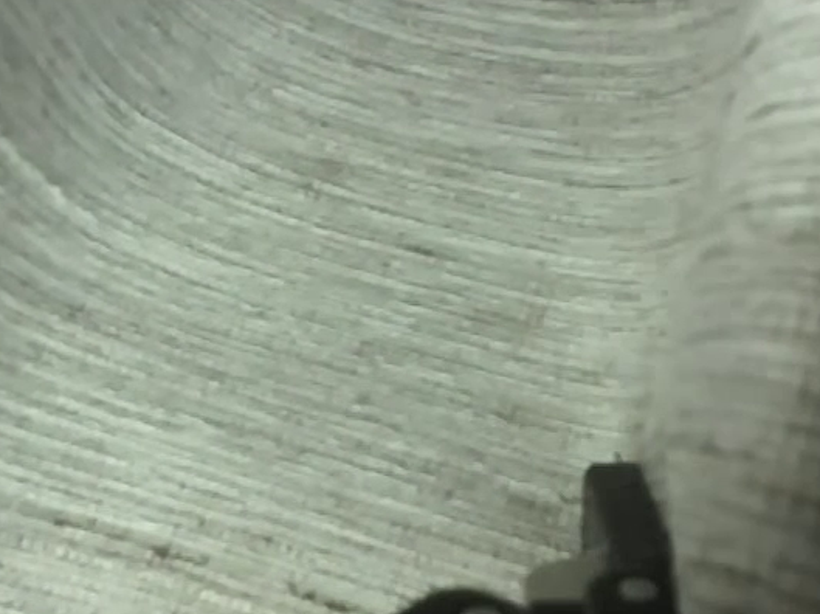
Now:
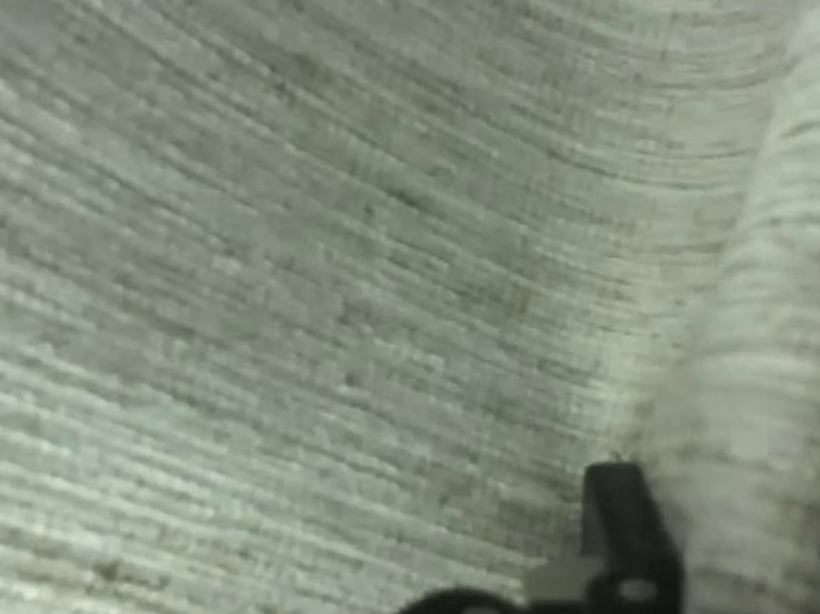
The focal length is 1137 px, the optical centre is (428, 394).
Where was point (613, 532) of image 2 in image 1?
on the gripper
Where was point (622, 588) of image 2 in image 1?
on the gripper
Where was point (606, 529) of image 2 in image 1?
on the gripper
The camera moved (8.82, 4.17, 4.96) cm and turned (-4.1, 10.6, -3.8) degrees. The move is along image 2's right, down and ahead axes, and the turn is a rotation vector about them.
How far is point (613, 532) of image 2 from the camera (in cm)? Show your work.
In image 1: it moves with the camera, so can't triangulate
Estimated depth: about 14.6 cm
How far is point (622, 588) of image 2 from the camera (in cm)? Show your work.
In image 1: it moves with the camera, so can't triangulate
Estimated depth: about 12.8 cm
